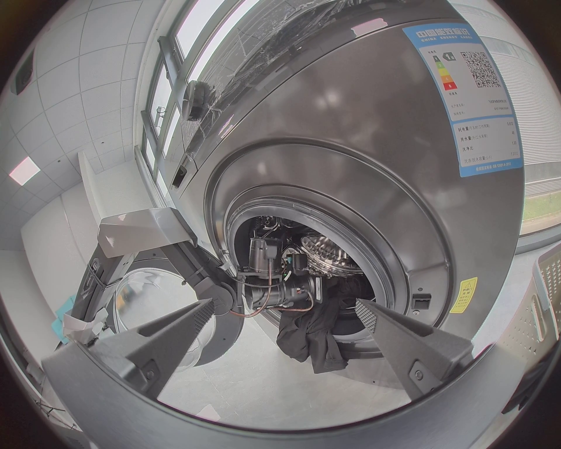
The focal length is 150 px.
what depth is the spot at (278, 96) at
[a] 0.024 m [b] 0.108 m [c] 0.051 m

b

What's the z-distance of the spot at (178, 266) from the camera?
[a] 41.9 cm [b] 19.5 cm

b

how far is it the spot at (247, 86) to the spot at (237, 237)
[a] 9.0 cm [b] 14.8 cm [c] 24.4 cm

c

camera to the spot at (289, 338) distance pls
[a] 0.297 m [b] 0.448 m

a

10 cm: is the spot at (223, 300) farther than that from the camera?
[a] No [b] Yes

b

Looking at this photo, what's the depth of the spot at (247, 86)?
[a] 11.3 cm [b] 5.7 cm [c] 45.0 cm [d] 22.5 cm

a

